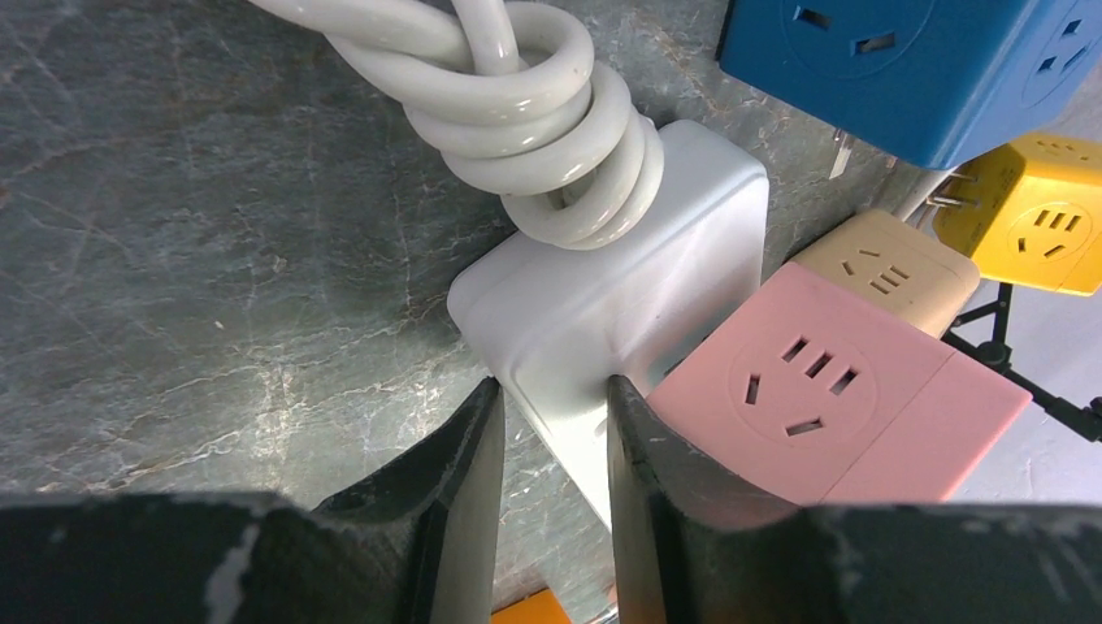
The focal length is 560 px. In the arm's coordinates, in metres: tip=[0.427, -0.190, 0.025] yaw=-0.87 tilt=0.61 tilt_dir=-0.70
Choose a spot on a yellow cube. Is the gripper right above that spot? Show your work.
Yellow cube: pixel (1023, 226)
Spot straight below the gripper: (552, 384)
Error right in the picture ≈ 0.243 m
Error up in the picture ≈ -0.035 m (measured parallel to the ground, though from here the point appears above the landing spot)
Picture right, in the arm's axes = (cos(yaw), sin(yaw)) = (cos(-0.87), sin(-0.87)) = (0.645, -0.764)
Picture up, in the arm's axes = (-sin(yaw), cos(yaw)) = (0.764, 0.645)
Move = error right * picture right + error up * picture up = 0.243 * (0.645, -0.764) + (-0.035) * (0.764, 0.645) = (0.130, -0.208) m
Target = tip + move = (0.427, -0.190) + (0.130, -0.208) = (0.557, -0.398) m
Distance to move = sqrt(0.130^2 + (-0.208)^2) = 0.245 m
Lined up (within 0.02 m)? 0.245 >= 0.02, so no
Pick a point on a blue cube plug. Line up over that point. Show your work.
Blue cube plug: pixel (935, 77)
Spot straight below the gripper: (552, 384)
Error right in the picture ≈ 0.062 m
Error up in the picture ≈ 0.078 m
Picture right, in the arm's axes = (cos(yaw), sin(yaw)) = (cos(-0.87), sin(-0.87)) = (0.645, -0.764)
Picture up, in the arm's axes = (-sin(yaw), cos(yaw)) = (0.764, 0.645)
Move = error right * picture right + error up * picture up = 0.062 * (0.645, -0.764) + 0.078 * (0.764, 0.645) = (0.100, 0.003) m
Target = tip + move = (0.427, -0.190) + (0.100, 0.003) = (0.527, -0.187) m
Distance to move = sqrt(0.100^2 + 0.003^2) = 0.100 m
Already lined up (within 0.02 m)? 0.100 >= 0.02, so no
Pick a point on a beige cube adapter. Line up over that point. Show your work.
Beige cube adapter: pixel (873, 256)
Spot straight below the gripper: (552, 384)
Error right in the picture ≈ 0.157 m
Error up in the picture ≈ -0.028 m (measured parallel to the ground, though from here the point appears above the landing spot)
Picture right, in the arm's axes = (cos(yaw), sin(yaw)) = (cos(-0.87), sin(-0.87)) = (0.645, -0.764)
Picture up, in the arm's axes = (-sin(yaw), cos(yaw)) = (0.764, 0.645)
Move = error right * picture right + error up * picture up = 0.157 * (0.645, -0.764) + (-0.028) * (0.764, 0.645) = (0.080, -0.138) m
Target = tip + move = (0.427, -0.190) + (0.080, -0.138) = (0.507, -0.328) m
Distance to move = sqrt(0.080^2 + (-0.138)^2) = 0.160 m
Already lined up (within 0.02 m)? 0.160 >= 0.02, so no
